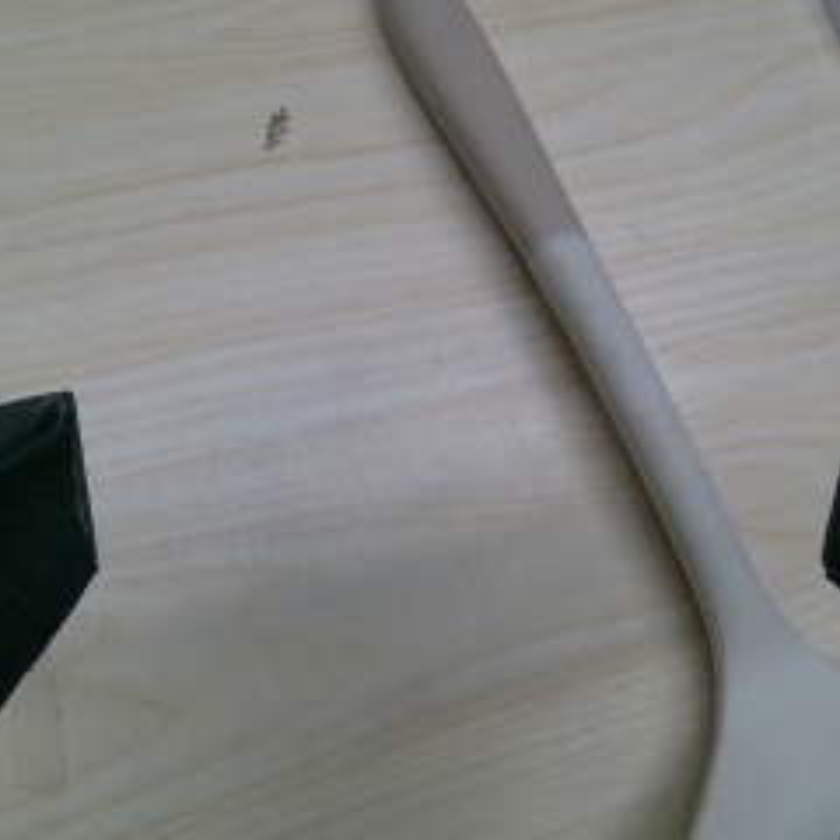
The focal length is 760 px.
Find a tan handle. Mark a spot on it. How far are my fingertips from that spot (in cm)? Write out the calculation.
Where the fingertips would meet: at (474, 464), depth ~ 11.2 cm
Tan handle: at (435, 33), depth ~ 20.6 cm
Forward = object depth - fingertip depth = 20.6 - 11.2 = 9.4 cm
Right of the fingertips ~ -0.1 cm
Down from the fingertips ~ -11.2 cm
Distance = sqrt(forward**2 + right**2 + down**2) = sqrt(9.4**2 + (-0.1)**2 + (-11.2)**2) = 14.6 cm
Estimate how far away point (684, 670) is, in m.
0.159
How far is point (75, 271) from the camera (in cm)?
19.0
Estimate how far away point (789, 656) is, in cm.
15.1
